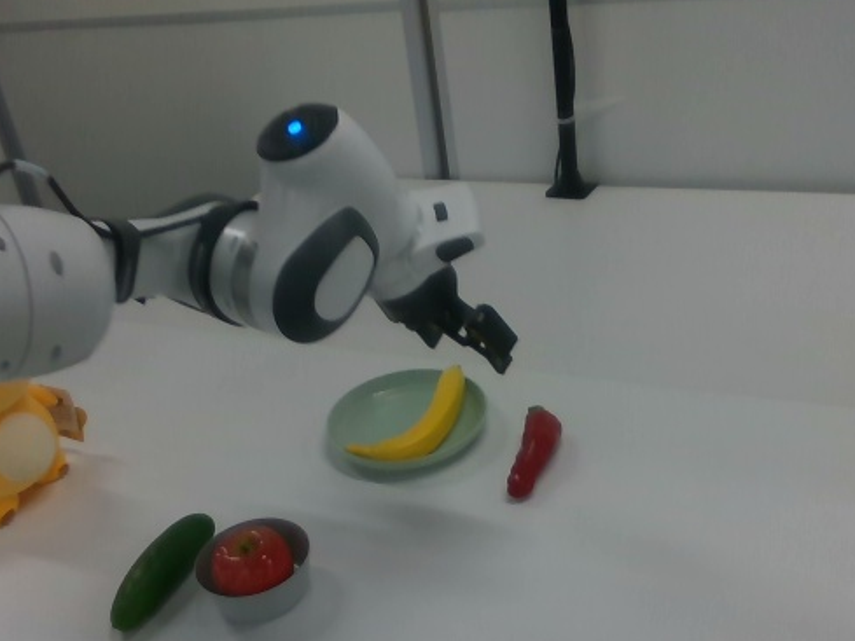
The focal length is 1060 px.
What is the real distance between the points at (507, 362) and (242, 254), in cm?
32.6
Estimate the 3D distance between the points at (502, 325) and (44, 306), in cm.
47.1
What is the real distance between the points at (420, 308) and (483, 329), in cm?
6.2
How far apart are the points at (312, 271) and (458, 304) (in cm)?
21.5
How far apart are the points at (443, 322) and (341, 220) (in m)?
0.212
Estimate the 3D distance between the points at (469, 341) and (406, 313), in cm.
7.8
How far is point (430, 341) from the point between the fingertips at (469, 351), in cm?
4.5
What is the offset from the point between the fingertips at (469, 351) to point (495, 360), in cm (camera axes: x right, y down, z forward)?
2.3, 1.1, -4.9
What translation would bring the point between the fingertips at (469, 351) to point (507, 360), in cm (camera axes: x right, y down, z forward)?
3.6, 1.1, -4.1
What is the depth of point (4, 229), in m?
0.628
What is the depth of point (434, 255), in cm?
91.1
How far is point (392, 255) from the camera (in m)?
0.893
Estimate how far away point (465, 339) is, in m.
1.012
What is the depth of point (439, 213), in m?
0.913
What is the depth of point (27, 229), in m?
0.633
